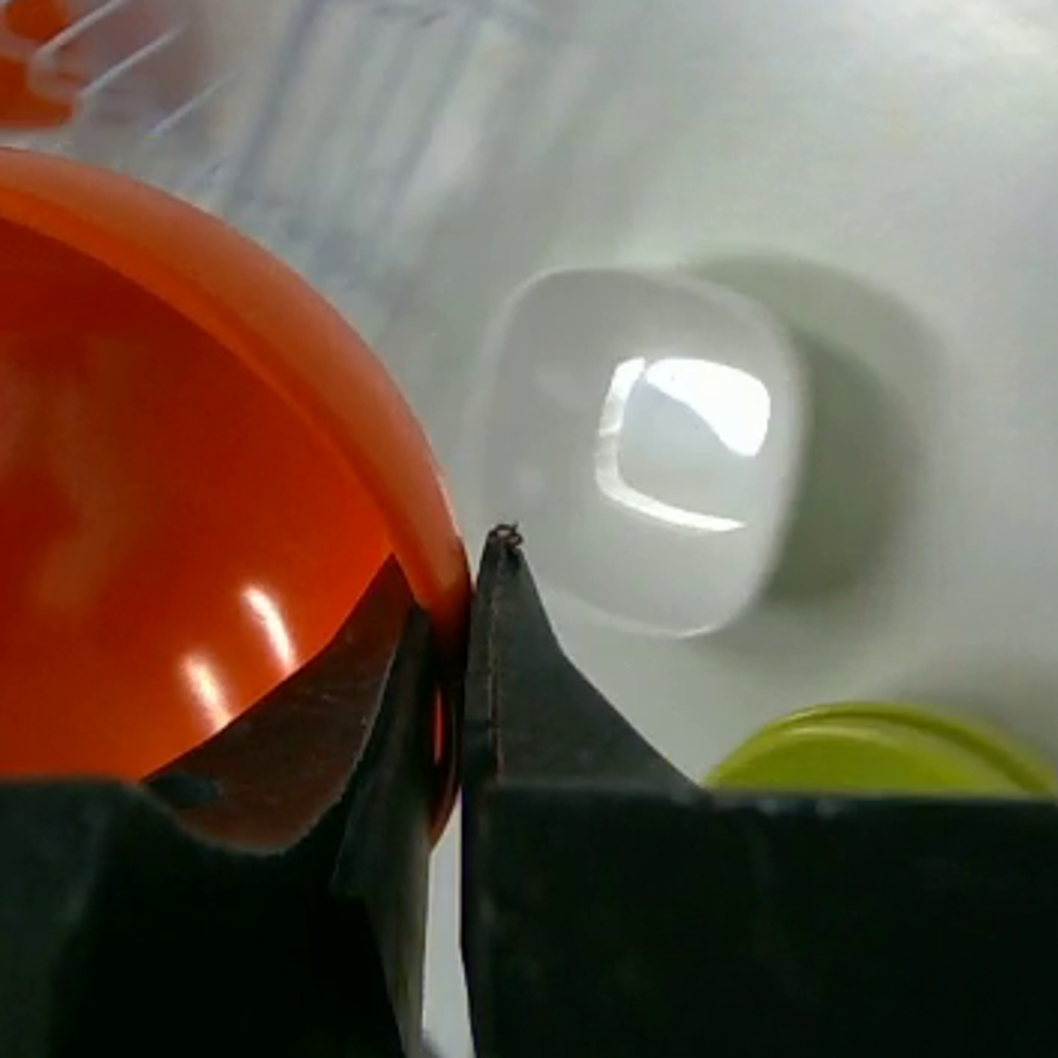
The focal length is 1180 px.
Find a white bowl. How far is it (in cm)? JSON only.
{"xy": [636, 421], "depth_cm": 37.9}
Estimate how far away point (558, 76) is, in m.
0.39
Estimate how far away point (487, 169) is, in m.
0.41
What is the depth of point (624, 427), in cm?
38.2
